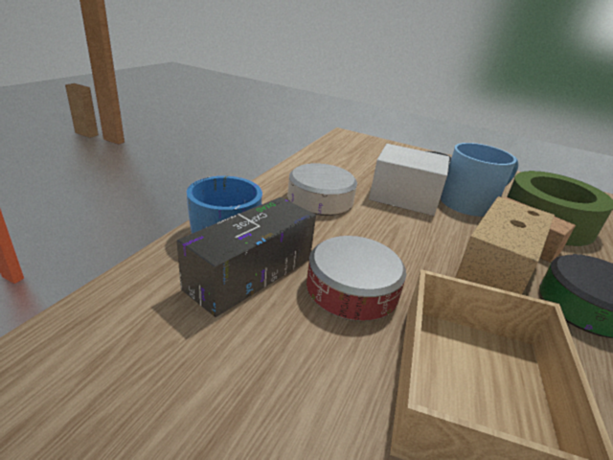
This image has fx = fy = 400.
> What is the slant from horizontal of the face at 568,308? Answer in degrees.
90
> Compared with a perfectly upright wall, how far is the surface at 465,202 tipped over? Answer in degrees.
1
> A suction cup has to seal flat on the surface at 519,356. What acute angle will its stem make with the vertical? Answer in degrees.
0
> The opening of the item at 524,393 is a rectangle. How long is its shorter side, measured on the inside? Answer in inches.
4
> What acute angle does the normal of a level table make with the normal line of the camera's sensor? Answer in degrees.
59
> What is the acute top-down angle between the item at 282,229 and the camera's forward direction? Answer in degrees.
37
